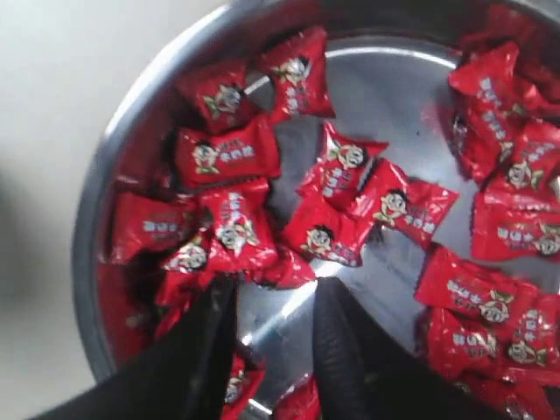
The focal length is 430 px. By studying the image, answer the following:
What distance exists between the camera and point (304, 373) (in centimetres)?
20.4

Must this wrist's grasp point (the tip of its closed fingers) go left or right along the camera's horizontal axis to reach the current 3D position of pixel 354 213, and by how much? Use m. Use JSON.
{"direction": "right", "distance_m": 0.033}

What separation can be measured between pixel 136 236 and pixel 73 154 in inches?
2.28

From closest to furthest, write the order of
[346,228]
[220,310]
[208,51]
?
[220,310] → [208,51] → [346,228]

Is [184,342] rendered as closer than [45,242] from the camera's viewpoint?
Yes

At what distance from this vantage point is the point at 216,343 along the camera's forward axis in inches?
3.42

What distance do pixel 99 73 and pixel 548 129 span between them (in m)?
0.194

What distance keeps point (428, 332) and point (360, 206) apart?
63mm

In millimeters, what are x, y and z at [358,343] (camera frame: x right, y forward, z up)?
(15, 83, -29)

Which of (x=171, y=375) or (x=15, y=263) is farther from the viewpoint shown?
(x=15, y=263)

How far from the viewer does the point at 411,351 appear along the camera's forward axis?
20.1 cm

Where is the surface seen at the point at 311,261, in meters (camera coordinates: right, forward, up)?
(0.015, 0.196, -0.032)

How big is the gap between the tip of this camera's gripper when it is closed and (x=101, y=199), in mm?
79

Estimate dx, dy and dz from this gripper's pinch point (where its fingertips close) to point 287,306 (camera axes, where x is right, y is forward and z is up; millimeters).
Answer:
(4, 81, -22)

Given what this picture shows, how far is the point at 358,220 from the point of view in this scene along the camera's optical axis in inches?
7.18

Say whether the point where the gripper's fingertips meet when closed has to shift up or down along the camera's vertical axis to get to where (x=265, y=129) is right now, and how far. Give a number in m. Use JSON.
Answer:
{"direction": "up", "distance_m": 0.058}

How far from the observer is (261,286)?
7.38 inches

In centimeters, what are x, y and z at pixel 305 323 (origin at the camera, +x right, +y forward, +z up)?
(1.2, 20.2, -6.1)

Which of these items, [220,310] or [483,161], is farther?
[483,161]

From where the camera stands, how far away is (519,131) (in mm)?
180

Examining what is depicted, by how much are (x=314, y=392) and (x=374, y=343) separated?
0.129 metres

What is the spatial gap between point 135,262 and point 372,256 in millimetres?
103

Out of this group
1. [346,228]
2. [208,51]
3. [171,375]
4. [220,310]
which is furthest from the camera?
[346,228]

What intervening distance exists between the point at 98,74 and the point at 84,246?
0.081 meters

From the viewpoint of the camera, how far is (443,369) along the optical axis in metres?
0.184

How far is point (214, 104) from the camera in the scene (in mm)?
166

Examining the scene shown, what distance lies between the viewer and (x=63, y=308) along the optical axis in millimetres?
204
